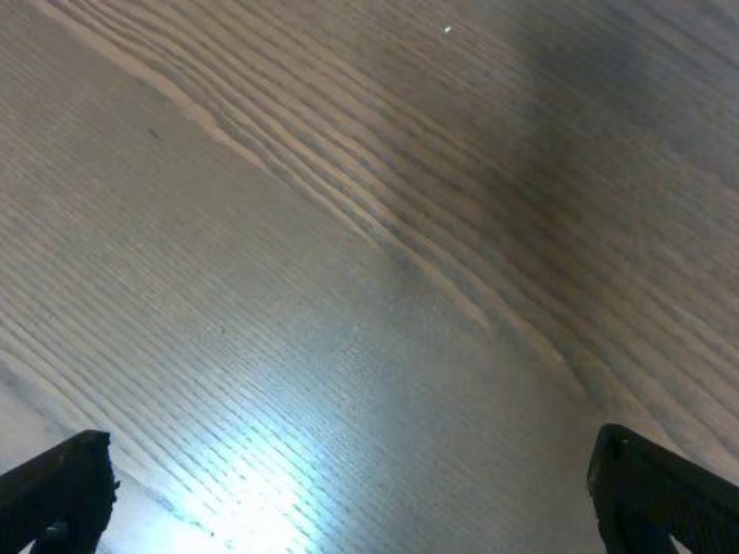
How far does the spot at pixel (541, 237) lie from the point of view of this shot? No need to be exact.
The camera is 29 cm from the spot at pixel (541, 237).
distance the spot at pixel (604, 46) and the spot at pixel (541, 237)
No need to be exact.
Around 12 cm.
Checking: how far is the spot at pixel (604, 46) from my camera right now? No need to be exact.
29 cm or so.
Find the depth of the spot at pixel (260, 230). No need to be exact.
About 29 cm from the camera.
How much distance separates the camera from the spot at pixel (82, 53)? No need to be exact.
The camera is 29 cm from the spot at pixel (82, 53).
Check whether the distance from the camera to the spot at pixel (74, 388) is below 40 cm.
yes
